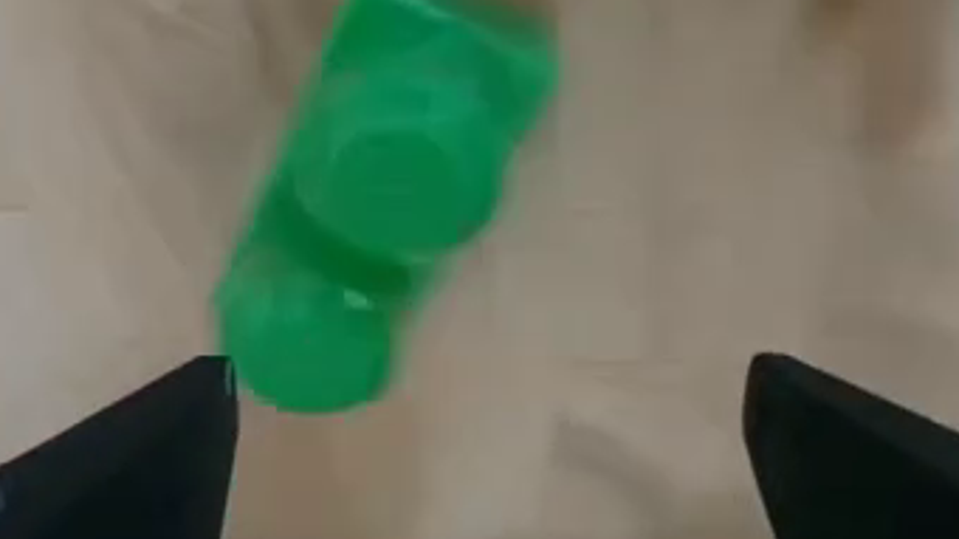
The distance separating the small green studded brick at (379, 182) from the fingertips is 3.2 cm.
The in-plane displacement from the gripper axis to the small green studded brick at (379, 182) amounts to 1.5 cm to the left and 2.2 cm up.
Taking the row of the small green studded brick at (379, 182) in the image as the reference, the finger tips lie below it.
